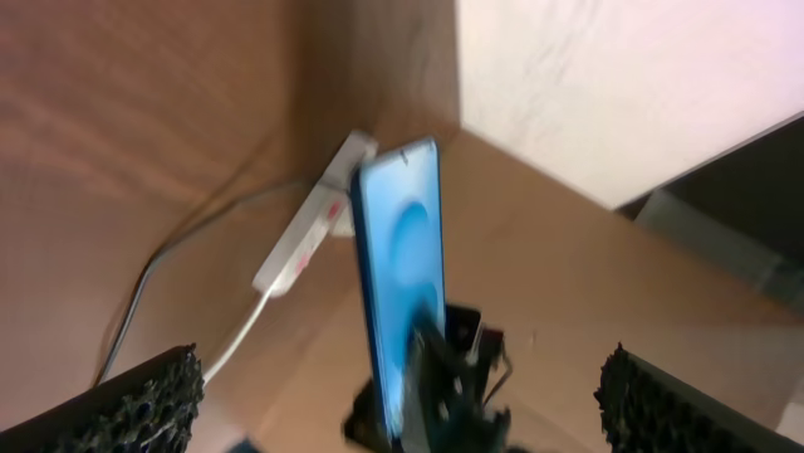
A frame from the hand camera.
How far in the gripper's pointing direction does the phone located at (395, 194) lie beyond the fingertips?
4.1 inches
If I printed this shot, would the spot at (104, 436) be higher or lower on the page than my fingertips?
lower
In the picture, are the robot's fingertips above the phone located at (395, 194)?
no
